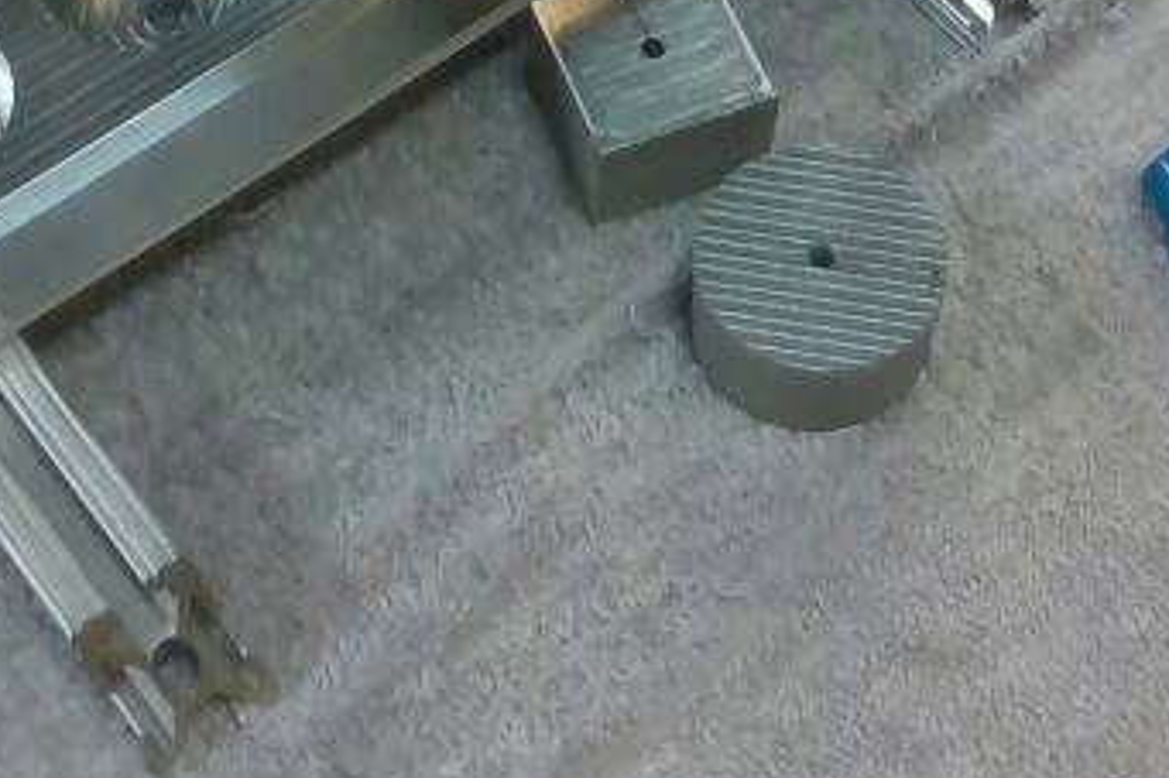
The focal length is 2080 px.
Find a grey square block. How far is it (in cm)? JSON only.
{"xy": [646, 77], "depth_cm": 41.7}
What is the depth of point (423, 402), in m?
0.414
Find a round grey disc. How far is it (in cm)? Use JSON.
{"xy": [824, 248], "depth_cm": 40.0}
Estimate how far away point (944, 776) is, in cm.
38.0
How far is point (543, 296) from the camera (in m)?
0.426
